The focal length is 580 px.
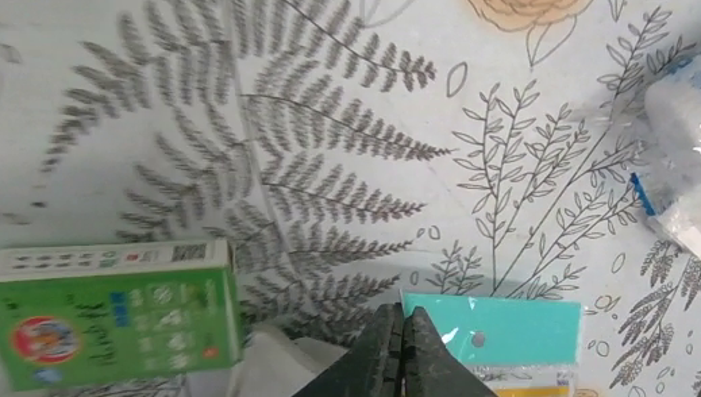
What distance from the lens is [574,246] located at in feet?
0.599

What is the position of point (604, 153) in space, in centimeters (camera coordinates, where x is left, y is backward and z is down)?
(-7.6, -16.8, -1.4)

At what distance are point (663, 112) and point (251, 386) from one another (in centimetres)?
14.1

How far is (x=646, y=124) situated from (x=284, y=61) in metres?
0.106

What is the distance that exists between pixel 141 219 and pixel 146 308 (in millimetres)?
24

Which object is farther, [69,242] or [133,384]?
[133,384]

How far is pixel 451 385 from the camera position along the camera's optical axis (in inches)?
3.51

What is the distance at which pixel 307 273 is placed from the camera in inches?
6.85

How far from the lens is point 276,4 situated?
13.9cm

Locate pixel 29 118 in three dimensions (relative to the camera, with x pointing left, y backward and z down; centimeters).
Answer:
(7.4, -14.5, -1.8)

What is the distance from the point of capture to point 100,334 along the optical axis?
0.500ft

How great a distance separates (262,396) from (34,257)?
0.072m

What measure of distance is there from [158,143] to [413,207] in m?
0.070

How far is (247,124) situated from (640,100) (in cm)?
11.0

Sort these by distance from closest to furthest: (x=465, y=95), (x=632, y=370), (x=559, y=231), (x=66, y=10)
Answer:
(x=66, y=10) → (x=465, y=95) → (x=559, y=231) → (x=632, y=370)

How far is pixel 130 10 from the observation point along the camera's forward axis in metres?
0.137

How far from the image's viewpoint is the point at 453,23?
5.76 inches

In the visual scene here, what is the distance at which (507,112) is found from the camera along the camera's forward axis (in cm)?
15.9

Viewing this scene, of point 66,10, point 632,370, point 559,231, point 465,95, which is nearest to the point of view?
point 66,10

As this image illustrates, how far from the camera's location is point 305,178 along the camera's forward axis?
0.526ft

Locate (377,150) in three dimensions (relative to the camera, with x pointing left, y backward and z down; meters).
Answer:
(-0.008, -0.159, -0.013)

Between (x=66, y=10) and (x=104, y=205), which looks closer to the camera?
(x=66, y=10)

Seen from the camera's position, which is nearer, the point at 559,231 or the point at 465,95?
the point at 465,95
